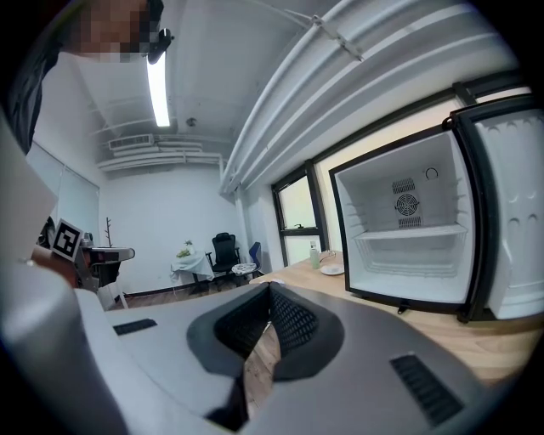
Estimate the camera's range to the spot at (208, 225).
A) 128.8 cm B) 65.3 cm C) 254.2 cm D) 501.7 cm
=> C
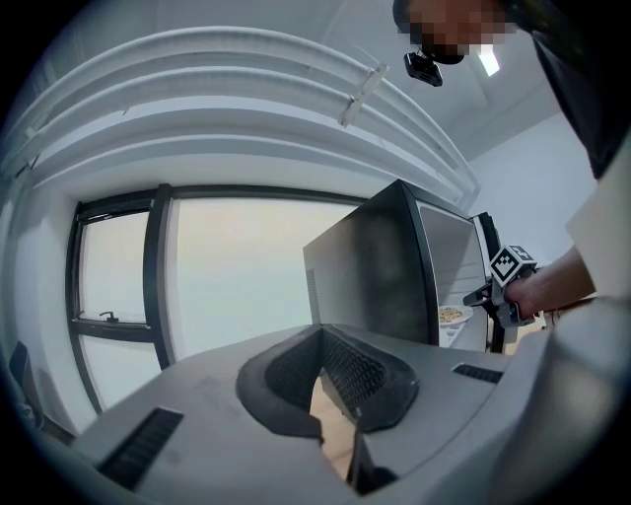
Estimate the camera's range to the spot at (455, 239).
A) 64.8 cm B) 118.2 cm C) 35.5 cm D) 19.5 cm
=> C
